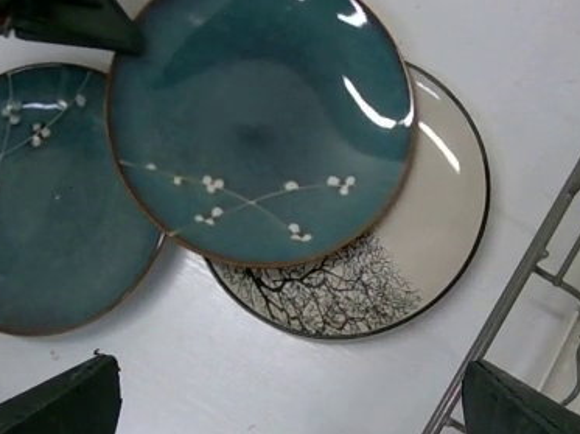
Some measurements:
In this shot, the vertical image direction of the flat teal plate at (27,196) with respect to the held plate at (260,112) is down.
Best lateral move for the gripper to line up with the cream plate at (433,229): right.
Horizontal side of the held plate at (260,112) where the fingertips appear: right
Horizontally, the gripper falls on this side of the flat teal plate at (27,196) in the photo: right
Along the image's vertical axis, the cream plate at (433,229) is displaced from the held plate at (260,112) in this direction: down.
